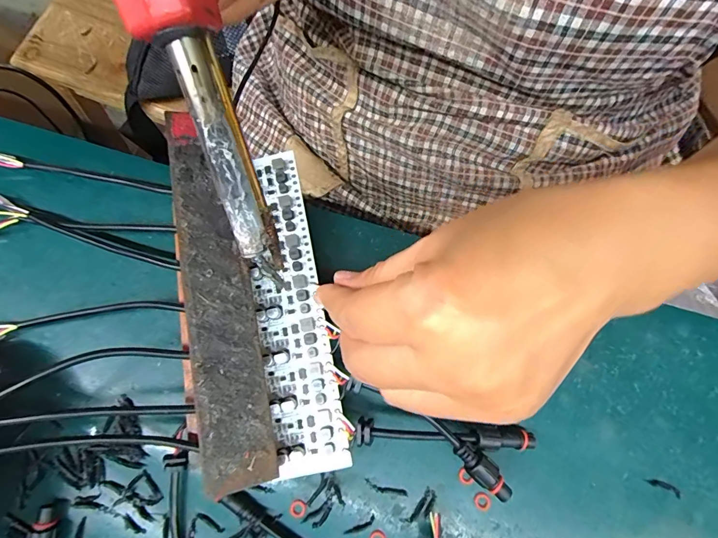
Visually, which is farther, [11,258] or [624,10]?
[11,258]

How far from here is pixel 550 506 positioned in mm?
202

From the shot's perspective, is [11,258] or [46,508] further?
[11,258]

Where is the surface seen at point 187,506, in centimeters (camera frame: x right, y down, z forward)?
(-9.2, 12.7, 20.5)

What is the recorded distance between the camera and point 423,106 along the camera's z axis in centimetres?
25.4

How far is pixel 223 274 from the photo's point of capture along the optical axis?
0.19 metres

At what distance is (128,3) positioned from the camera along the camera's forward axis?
0.413 feet

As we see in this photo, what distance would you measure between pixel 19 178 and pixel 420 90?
26.7 cm

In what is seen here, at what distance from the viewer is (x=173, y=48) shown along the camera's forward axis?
13.7cm

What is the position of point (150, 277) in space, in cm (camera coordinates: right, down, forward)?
(-12.8, 0.5, 23.4)

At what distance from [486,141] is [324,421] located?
0.671ft

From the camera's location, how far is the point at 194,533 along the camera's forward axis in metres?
0.20

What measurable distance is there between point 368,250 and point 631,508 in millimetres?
197

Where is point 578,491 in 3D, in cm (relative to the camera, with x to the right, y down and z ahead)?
(11.7, 11.8, 20.4)

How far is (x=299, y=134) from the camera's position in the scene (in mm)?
347

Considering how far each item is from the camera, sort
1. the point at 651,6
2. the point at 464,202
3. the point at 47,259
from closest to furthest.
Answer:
the point at 651,6 → the point at 47,259 → the point at 464,202

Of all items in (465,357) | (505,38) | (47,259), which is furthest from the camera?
(47,259)

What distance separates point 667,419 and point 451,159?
7.88 inches

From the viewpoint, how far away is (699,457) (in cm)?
20.5

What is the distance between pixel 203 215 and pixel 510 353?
156 mm

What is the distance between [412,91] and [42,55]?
0.57m

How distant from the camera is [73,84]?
523 millimetres

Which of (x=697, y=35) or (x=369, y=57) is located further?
(x=369, y=57)
